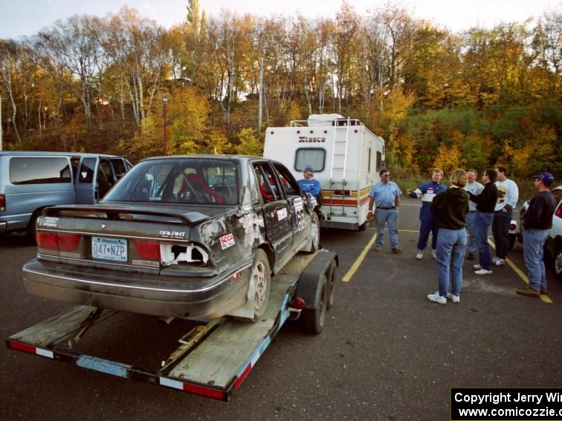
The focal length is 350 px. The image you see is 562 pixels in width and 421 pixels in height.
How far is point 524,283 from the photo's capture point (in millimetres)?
5875

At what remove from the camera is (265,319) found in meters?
3.07

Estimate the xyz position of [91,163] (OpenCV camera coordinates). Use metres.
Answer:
(-4.83, -1.19, 8.69)

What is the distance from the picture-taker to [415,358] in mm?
3425

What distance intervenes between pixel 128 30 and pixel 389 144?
32.5 meters

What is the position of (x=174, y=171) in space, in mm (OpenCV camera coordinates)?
(-1096, -404, 3527)

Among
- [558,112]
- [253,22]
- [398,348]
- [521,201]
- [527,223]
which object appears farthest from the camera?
[253,22]

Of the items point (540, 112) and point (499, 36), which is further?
point (499, 36)

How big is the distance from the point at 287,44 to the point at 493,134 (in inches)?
955

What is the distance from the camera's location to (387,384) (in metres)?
2.98

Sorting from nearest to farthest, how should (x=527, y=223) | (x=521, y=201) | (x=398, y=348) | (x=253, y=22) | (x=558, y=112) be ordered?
(x=398, y=348), (x=527, y=223), (x=521, y=201), (x=558, y=112), (x=253, y=22)

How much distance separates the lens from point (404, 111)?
28.5 metres

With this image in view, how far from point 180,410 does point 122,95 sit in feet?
149

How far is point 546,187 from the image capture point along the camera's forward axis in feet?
16.3

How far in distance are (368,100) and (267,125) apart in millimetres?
9904

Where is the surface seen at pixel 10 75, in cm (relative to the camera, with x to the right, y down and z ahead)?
(-3388, -1690, 4243)

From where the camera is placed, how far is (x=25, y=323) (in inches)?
153

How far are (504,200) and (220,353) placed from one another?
6.10m

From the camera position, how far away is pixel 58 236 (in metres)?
2.73

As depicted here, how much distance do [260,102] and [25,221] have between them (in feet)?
88.7

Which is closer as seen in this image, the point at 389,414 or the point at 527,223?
the point at 389,414

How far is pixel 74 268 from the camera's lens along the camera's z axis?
268 centimetres

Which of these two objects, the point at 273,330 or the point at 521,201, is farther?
the point at 521,201
